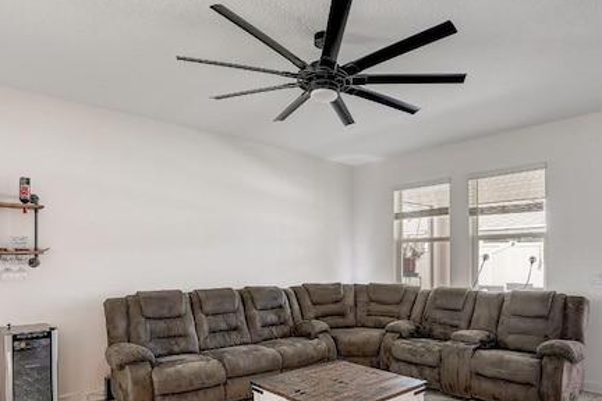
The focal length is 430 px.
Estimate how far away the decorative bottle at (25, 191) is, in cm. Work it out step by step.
Edge pixels: (25, 176), (24, 203)
Real span ≈ 22.9 cm
Apparent span = √((25 − 24)² + (203 − 176)²) = 27 px
Depth = focal length × real span / apparent span = 430 × 22.9 / 27 = 364.7 cm
